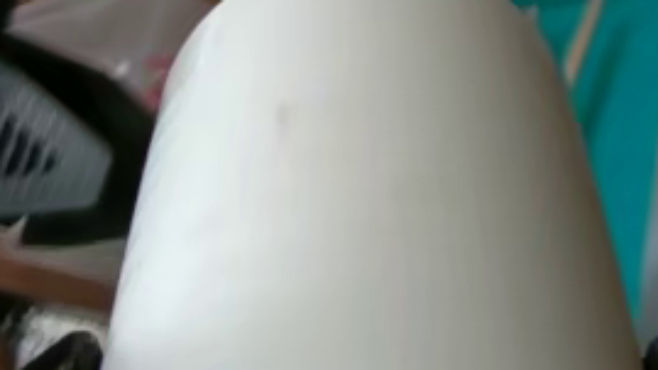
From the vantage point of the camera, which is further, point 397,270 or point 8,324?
point 8,324

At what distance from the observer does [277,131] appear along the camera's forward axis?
87 millimetres

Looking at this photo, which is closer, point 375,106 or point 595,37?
point 375,106

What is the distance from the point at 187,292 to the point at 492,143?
36 mm

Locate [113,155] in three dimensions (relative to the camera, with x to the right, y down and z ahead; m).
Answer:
(-0.052, -0.008, 0.198)

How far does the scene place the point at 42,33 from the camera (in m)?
0.685

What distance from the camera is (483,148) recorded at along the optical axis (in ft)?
0.279

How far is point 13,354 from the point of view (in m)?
0.646

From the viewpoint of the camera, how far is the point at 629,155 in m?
0.333

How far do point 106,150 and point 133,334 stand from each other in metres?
0.120

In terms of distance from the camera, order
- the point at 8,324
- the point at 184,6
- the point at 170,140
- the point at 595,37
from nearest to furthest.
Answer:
1. the point at 170,140
2. the point at 595,37
3. the point at 184,6
4. the point at 8,324

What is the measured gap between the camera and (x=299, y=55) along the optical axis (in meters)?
0.092

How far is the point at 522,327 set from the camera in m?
0.075

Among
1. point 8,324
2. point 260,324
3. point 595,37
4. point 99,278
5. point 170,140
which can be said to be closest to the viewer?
point 260,324

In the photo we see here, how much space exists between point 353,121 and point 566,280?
0.089 feet

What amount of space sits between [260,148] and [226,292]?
1.6 centimetres

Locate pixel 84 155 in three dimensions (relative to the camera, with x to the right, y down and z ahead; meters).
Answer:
(-0.059, -0.008, 0.197)

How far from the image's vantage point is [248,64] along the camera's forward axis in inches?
3.73

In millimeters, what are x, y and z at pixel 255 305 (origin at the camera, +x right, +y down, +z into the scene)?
(-7, 11, 76)

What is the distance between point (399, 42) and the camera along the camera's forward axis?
9.1 cm

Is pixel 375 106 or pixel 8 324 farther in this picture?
pixel 8 324

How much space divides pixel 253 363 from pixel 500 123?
3.8cm
